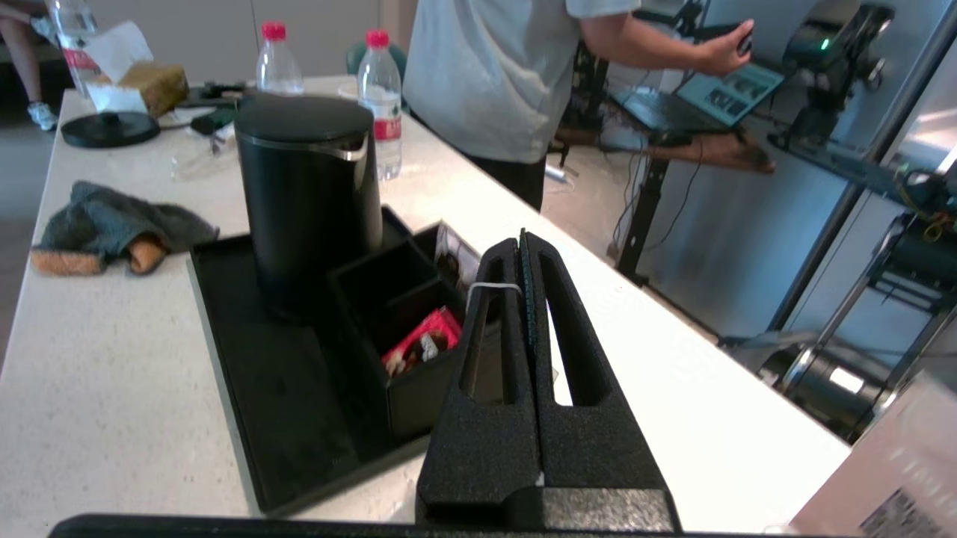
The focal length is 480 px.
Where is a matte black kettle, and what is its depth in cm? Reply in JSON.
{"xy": [303, 135], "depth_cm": 38.5}
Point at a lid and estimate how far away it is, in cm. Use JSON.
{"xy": [111, 129], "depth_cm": 79.3}
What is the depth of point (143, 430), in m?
0.37
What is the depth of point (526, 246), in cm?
11.8
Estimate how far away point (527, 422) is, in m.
0.07
